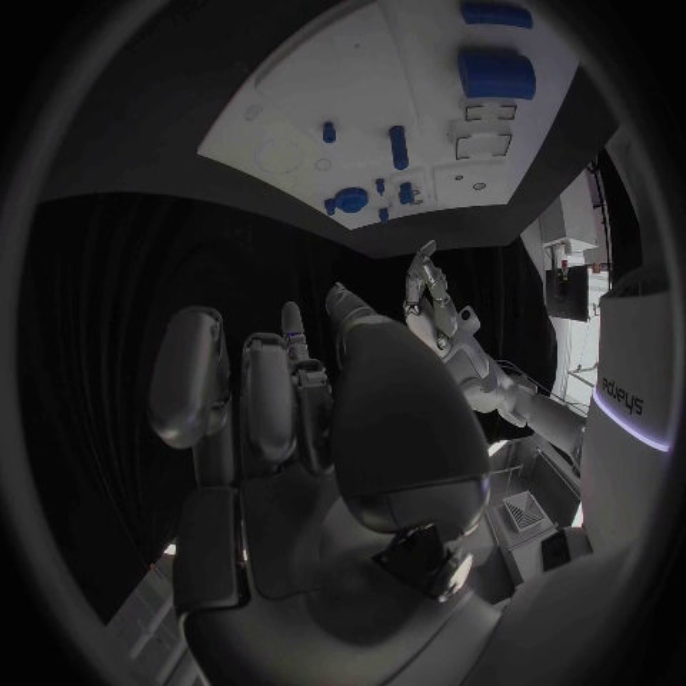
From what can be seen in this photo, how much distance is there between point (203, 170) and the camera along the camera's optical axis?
18.5 cm

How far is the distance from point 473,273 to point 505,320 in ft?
1.120

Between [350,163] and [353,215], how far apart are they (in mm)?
177

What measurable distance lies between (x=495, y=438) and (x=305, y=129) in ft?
5.272

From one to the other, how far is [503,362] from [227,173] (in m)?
1.531

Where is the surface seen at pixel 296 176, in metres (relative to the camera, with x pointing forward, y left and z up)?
(0.245, 0.062, 0.200)

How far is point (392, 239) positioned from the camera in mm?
570

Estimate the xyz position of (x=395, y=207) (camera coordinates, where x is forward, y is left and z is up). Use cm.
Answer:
(36.1, -12.2, 22.9)

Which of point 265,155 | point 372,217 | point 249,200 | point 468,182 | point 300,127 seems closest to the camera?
point 300,127

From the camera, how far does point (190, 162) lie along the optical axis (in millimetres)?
162

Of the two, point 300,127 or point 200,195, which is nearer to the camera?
point 300,127

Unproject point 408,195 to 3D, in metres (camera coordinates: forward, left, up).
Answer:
(0.261, -0.112, 0.188)

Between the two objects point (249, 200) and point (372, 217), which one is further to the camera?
point (372, 217)

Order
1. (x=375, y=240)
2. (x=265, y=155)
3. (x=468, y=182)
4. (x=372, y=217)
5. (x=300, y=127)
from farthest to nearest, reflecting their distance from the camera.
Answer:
(x=375, y=240)
(x=372, y=217)
(x=468, y=182)
(x=265, y=155)
(x=300, y=127)

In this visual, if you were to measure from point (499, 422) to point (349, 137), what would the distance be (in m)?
1.506

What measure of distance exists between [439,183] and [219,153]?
1.062 ft

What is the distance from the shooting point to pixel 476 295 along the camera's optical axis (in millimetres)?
1059

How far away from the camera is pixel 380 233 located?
0.526 metres

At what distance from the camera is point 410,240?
0.584 meters

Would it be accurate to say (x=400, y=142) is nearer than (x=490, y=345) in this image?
Yes

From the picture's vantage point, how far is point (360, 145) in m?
0.178

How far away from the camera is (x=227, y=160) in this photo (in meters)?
0.180

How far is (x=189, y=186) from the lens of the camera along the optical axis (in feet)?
0.659
